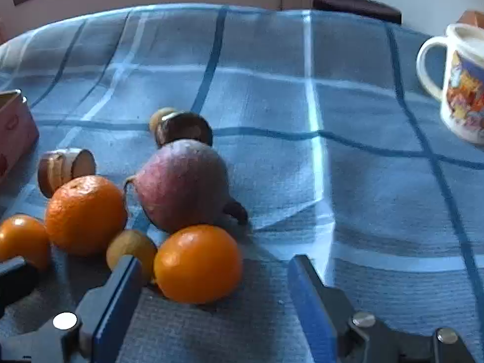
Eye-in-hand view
**Question:** depth of the orange near (x=198, y=263)
In cm, please. Format: JSON
**Answer:** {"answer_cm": 12.0}

**Question:** how wide the orange near (x=198, y=263) is? In cm, please. Format: JSON
**Answer:** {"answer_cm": 3.8}

